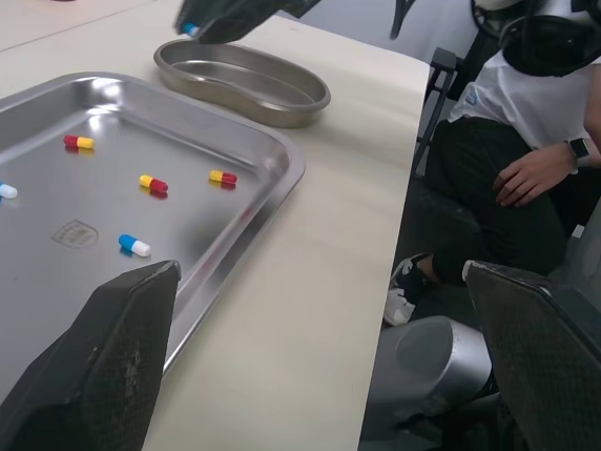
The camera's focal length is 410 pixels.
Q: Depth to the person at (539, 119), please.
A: 95.0 cm
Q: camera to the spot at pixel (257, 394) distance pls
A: 19.4 cm
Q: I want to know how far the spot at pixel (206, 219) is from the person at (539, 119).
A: 93.4 cm
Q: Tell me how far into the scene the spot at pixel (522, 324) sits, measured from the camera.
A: 8.1 cm
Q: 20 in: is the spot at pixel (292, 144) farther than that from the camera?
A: No
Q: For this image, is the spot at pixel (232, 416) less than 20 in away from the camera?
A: Yes
